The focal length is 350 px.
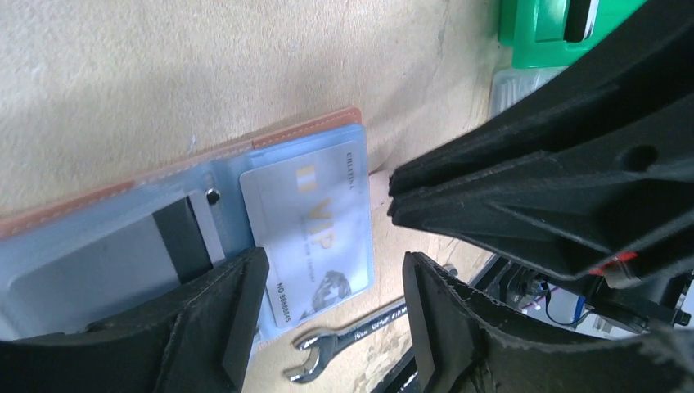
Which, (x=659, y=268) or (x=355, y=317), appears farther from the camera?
(x=355, y=317)

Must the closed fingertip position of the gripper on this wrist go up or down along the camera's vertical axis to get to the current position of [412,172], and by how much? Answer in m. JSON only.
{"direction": "up", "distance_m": 0.035}

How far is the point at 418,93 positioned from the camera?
205 millimetres

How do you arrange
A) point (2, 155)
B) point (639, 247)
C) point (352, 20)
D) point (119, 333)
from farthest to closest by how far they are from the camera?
point (352, 20), point (639, 247), point (2, 155), point (119, 333)

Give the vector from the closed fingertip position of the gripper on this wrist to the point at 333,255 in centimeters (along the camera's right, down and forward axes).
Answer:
(-0.2, 0.5, 3.1)

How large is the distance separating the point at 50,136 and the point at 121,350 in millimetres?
77

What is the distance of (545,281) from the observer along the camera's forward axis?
451 millimetres

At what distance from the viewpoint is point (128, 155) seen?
11.3 cm

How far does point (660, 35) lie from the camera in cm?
10.3

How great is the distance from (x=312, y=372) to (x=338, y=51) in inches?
6.95

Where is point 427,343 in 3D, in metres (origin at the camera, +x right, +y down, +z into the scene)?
(0.023, 0.044, 0.106)

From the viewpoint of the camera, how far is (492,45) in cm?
24.3

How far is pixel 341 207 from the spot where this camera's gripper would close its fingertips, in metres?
0.031

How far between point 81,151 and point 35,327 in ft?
0.171

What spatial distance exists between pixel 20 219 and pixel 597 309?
1.587 ft

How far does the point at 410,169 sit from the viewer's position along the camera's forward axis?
14.7 cm

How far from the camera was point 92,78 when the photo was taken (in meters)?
0.101

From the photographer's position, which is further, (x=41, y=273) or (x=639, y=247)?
(x=639, y=247)

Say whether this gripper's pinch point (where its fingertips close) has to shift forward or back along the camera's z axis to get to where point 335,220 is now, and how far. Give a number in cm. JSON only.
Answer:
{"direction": "forward", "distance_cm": 2.4}

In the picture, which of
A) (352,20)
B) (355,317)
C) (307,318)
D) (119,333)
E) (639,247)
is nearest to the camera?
(119,333)

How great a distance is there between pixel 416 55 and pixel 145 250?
160mm

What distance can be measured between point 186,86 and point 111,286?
0.229ft

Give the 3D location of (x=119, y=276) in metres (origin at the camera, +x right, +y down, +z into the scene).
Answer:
(-0.076, 0.026, 0.114)

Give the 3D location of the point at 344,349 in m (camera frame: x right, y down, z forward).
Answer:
(-0.004, 0.096, 0.225)

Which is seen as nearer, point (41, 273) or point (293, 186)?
point (41, 273)

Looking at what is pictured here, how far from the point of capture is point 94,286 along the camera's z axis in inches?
4.30

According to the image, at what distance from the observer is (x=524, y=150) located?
0.133 meters
